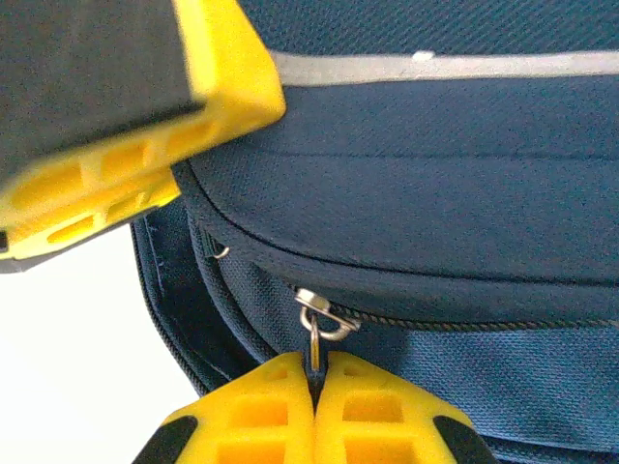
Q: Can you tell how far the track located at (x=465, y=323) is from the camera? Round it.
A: ~8 cm
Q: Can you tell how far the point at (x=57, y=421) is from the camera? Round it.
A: ~20 cm
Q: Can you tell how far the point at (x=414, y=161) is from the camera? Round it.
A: ~7 cm
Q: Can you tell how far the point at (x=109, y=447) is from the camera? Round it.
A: ~19 cm
